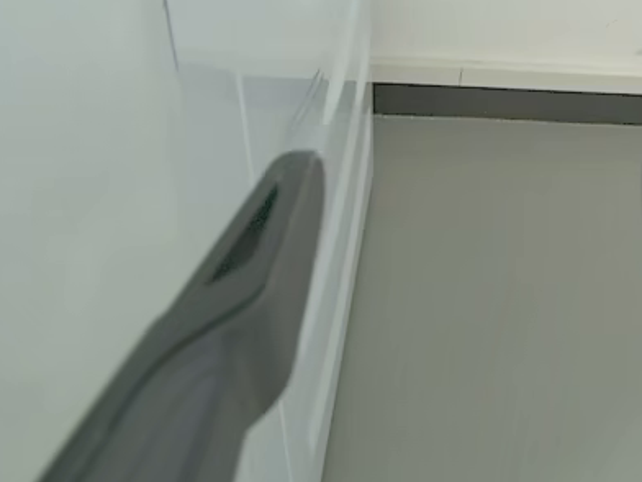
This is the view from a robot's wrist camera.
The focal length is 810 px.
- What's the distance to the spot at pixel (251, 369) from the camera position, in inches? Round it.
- 4 in, roughly.
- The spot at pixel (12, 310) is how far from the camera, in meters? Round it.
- The camera is 0.32 m from the spot at pixel (12, 310).
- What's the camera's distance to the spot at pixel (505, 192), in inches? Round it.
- 33 in.
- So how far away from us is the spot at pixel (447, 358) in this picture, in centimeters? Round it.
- It's about 70 cm away.
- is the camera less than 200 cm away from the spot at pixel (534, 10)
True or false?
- true
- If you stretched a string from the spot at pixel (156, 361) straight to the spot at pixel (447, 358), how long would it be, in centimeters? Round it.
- I get 63 cm.
